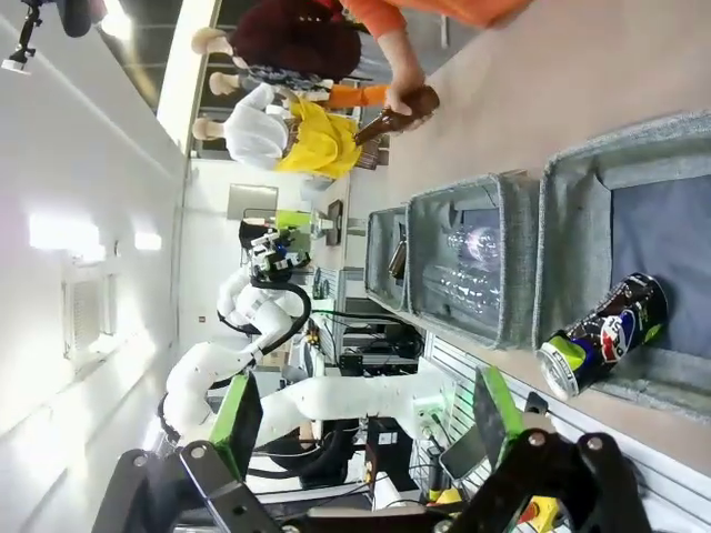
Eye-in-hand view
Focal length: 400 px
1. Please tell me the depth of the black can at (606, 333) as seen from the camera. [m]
Relative to the camera, the black can at (606, 333) sits at a depth of 0.290 m.
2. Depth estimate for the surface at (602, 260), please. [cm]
In camera coordinates, the surface at (602, 260) has a depth of 38.5 cm.
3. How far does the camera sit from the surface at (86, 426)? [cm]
The surface at (86, 426) has a depth from the camera of 235.4 cm.
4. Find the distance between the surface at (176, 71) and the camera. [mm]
The distance between the lens and the surface at (176, 71) is 5032 mm.
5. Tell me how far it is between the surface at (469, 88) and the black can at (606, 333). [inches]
As the crow flies, the surface at (469, 88) to the black can at (606, 333) is 22.8 in.
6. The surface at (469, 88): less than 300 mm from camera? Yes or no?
no
